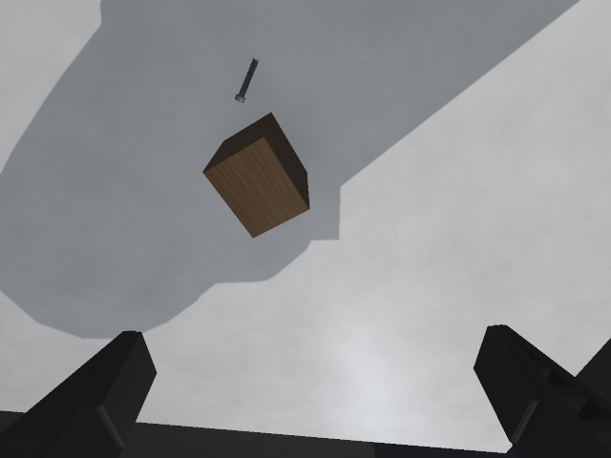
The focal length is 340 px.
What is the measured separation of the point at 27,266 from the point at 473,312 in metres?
0.39

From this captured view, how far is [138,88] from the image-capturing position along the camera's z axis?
0.689 ft

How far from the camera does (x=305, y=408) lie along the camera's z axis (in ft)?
1.25

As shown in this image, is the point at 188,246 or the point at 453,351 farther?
the point at 453,351

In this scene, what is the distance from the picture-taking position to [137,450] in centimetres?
213.1

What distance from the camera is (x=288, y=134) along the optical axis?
0.23 meters

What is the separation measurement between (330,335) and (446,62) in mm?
243

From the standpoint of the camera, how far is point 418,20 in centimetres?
19.5

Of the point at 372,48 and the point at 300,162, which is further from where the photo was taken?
the point at 300,162

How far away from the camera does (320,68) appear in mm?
207

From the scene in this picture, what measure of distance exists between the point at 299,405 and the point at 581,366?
304mm

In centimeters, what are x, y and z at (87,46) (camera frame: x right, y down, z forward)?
(-12.8, -10.8, 19.8)

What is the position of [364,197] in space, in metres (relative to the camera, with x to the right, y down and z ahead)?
(0.044, -0.024, 0.251)

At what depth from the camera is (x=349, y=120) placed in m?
0.22

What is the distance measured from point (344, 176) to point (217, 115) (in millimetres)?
95

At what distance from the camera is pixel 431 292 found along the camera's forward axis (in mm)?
299
